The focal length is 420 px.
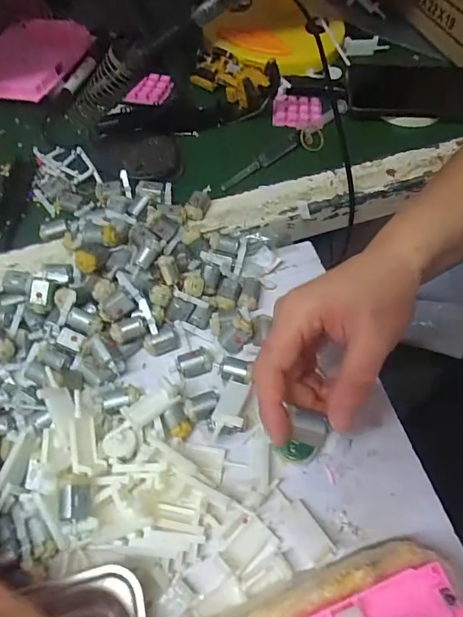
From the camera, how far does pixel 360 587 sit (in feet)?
0.811

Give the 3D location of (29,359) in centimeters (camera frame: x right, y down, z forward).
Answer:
(-16.7, 4.2, 35.0)

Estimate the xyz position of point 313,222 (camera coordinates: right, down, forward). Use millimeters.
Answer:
(87, -90, 444)

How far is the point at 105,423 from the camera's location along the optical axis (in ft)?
1.053

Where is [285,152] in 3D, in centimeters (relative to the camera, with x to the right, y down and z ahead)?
(6.1, -17.5, 47.6)

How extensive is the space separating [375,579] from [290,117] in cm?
47.1

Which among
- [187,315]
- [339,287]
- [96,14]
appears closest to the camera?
[339,287]

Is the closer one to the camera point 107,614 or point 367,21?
point 107,614

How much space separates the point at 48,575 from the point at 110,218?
0.288 m

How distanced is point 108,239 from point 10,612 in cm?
26.5

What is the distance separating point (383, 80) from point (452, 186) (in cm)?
29.3

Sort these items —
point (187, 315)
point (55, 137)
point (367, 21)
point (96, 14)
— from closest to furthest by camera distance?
1. point (187, 315)
2. point (55, 137)
3. point (367, 21)
4. point (96, 14)

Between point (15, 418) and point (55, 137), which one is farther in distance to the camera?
point (55, 137)

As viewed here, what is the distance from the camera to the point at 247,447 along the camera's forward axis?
12.75 inches

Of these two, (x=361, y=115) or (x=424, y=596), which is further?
(x=361, y=115)

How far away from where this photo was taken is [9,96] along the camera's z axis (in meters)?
0.506

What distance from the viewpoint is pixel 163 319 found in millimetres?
367

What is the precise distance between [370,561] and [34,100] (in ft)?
1.858

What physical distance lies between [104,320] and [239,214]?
17.0cm

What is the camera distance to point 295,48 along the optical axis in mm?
554

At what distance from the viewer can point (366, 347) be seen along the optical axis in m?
0.239

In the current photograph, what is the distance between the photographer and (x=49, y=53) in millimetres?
550

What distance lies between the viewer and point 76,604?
26.1 cm
